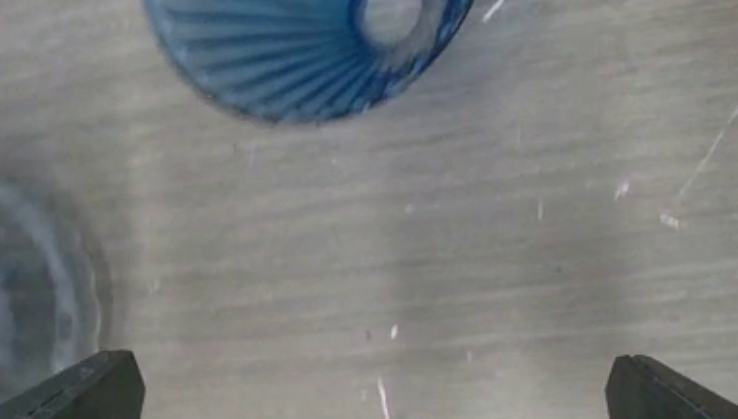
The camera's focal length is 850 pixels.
Estimate the camera's range to the spot at pixel (x=213, y=34). Answer in cm. Answer: The distance from the camera to the spot at pixel (x=213, y=34) is 23.6 cm.
Distance from camera to the spot at pixel (x=579, y=264): does it exceed 10 cm? (yes/no) Answer: yes
the spot at pixel (x=567, y=106) further than 15 cm from cam
(yes/no) Answer: yes
Where along the depth axis is the spot at pixel (x=326, y=320), counting from the camera in cm? Answer: The scene depth at the spot at pixel (x=326, y=320) is 28.9 cm.
What's the depth of the spot at pixel (x=456, y=102) in this frame in cm? Answer: The scene depth at the spot at pixel (x=456, y=102) is 28.0 cm.
What's the depth of the spot at pixel (x=164, y=98) in this frame in cm? Answer: Along the camera's viewing axis, the spot at pixel (x=164, y=98) is 31.4 cm out.
